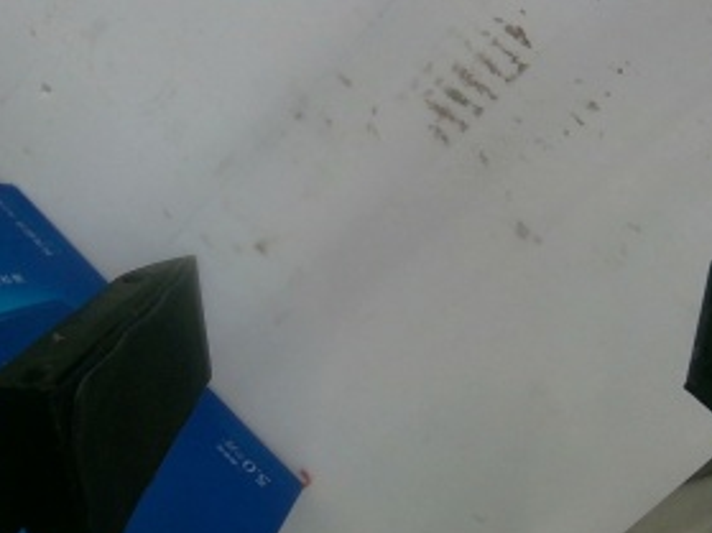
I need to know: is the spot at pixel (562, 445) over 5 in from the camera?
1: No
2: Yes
2: Yes
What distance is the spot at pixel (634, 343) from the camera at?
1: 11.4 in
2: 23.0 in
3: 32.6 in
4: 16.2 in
1: 11.4 in
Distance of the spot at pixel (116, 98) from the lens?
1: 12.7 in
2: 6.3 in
1: 12.7 in
